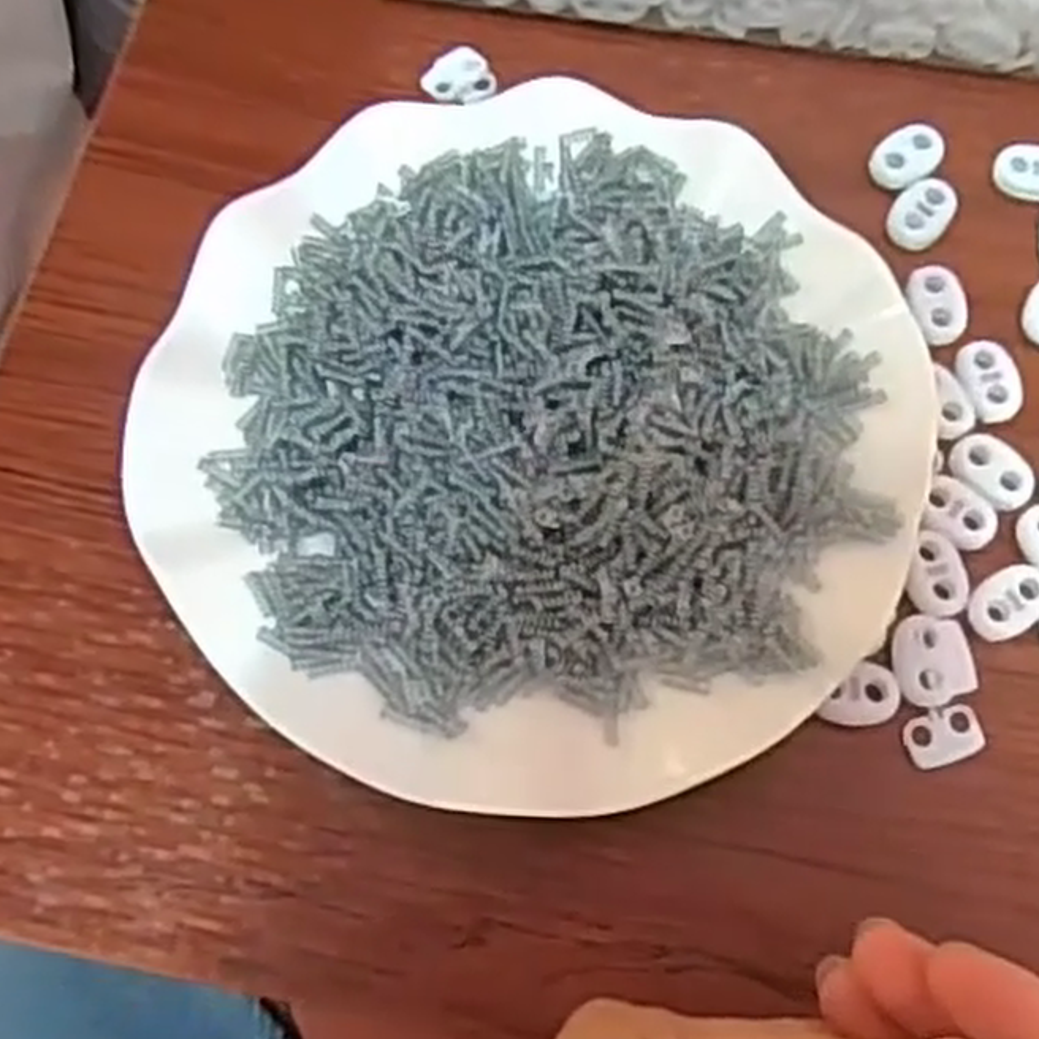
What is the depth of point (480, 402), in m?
0.303
